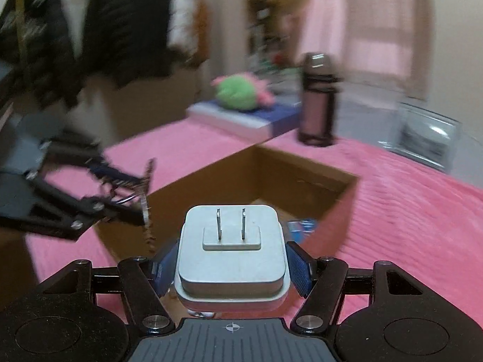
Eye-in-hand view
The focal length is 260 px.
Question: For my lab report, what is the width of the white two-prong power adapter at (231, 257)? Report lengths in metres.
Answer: 0.05

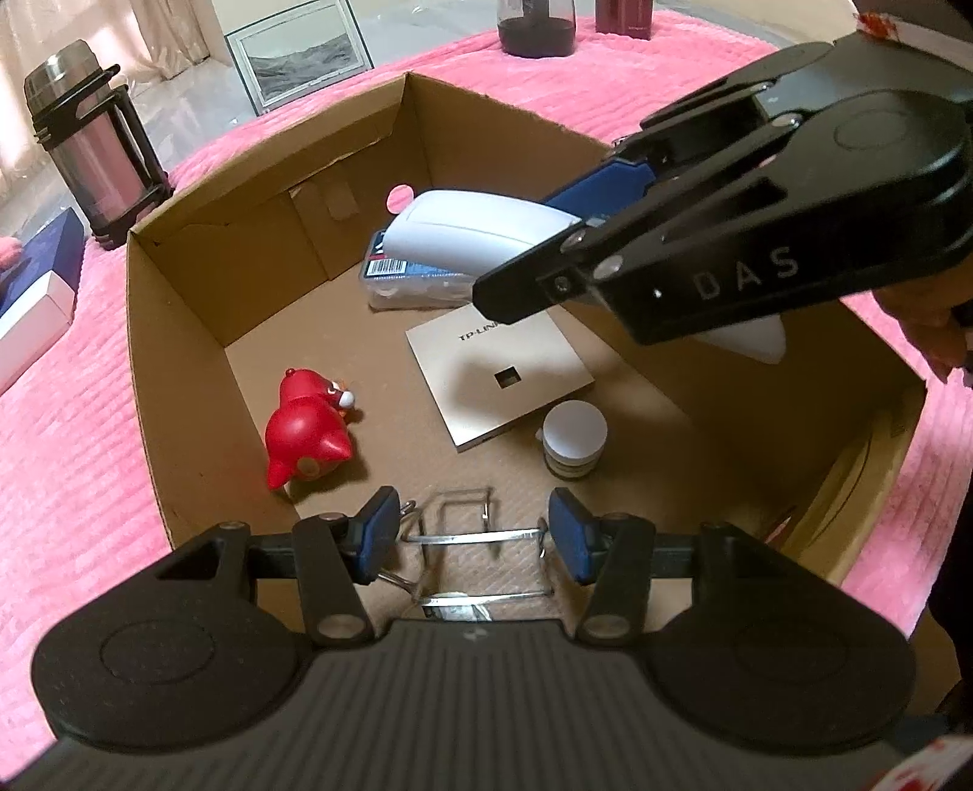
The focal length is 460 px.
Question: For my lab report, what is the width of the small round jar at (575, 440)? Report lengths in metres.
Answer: 0.03

